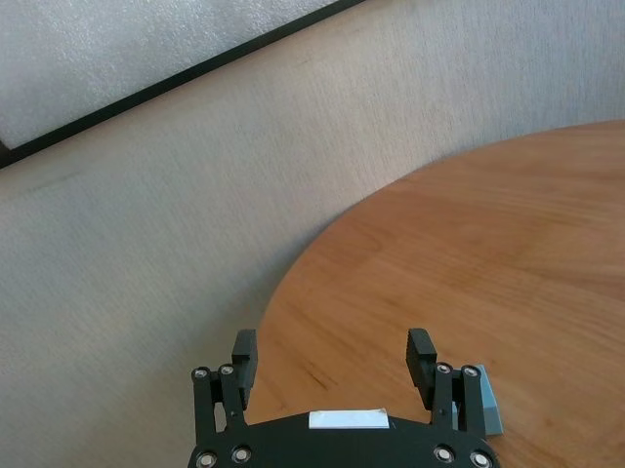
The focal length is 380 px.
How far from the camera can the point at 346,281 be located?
1.379 feet

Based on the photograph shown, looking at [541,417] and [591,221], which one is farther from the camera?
[591,221]

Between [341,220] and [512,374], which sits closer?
[512,374]

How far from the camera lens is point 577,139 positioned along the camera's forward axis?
473 millimetres

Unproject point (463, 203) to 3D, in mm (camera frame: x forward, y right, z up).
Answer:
(457, 186, 41)

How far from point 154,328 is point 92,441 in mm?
203

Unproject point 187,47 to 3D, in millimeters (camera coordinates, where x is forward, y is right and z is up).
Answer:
(396, -126, 199)

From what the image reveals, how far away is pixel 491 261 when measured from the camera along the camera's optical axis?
0.360 m

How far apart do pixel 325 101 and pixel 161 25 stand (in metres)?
0.205

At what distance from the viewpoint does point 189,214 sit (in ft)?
1.582

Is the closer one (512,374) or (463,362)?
(512,374)

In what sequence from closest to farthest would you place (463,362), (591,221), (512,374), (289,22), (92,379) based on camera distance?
(512,374) < (463,362) < (591,221) < (289,22) < (92,379)

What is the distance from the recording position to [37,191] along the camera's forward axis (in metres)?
0.413

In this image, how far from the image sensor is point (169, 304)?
1.697 feet

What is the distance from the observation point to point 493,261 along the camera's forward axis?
1.177 ft

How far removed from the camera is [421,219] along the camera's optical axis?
0.461 meters

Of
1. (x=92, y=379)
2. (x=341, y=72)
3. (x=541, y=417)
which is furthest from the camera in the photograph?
(x=92, y=379)

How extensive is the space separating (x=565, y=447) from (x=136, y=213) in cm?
45.4

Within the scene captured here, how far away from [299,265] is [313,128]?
179 mm

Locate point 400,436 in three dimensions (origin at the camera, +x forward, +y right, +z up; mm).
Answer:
(101, 25, -53)

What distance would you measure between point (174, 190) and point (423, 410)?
1.184 feet

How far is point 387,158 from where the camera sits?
553 mm

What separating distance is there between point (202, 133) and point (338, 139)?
0.582 ft
